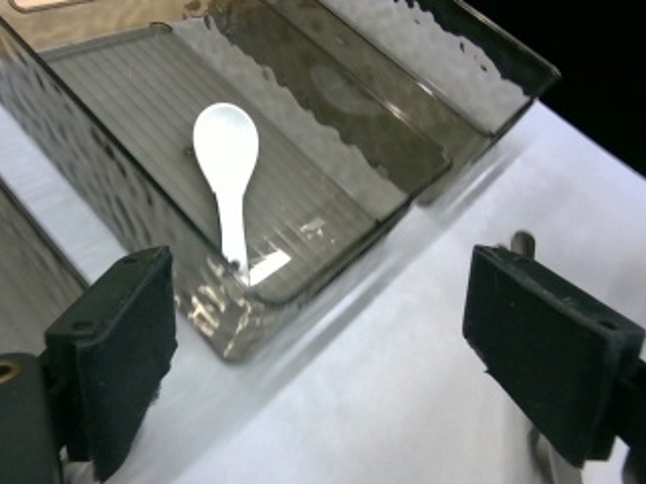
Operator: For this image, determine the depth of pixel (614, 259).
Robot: Close to 391 mm.
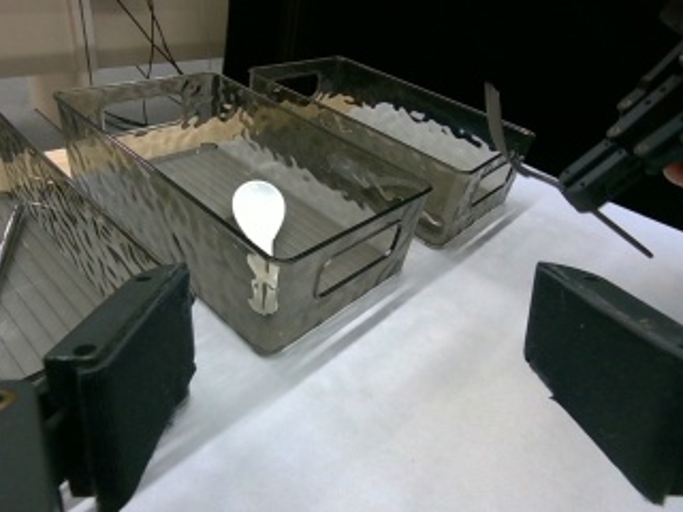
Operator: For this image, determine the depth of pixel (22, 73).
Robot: Close to 1395 mm.
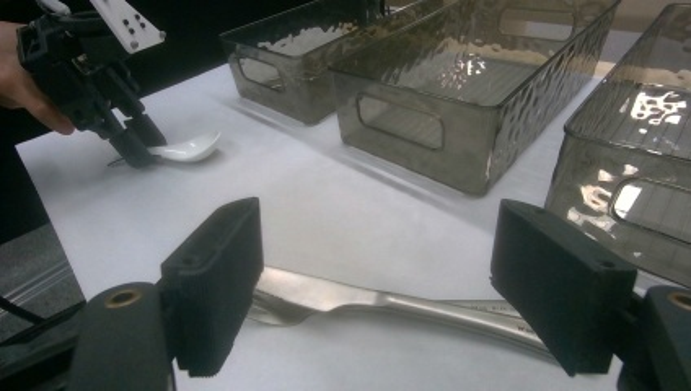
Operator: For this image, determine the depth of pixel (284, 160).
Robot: Close to 344 mm.
